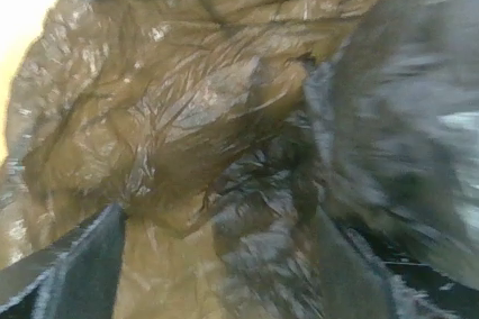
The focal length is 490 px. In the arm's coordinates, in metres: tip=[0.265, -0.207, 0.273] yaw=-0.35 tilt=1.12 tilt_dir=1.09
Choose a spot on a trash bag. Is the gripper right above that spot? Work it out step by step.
Trash bag: pixel (180, 47)
Where the gripper would land: (206, 220)
Error right in the picture ≈ -0.012 m
Error up in the picture ≈ 0.057 m
Picture right, in the arm's axes = (cos(yaw), sin(yaw)) = (cos(-0.35), sin(-0.35)) = (0.939, -0.343)
Picture up, in the arm's axes = (-sin(yaw), cos(yaw)) = (0.343, 0.939)
Move = error right * picture right + error up * picture up = -0.012 * (0.939, -0.343) + 0.057 * (0.343, 0.939) = (0.008, 0.058) m
Goal = tip + move = (0.265, -0.207) + (0.008, 0.058) = (0.273, -0.149) m
Distance to move = sqrt(0.008^2 + 0.058^2) = 0.059 m
Lined up (within 0.02 m)? 0.059 >= 0.02, so no
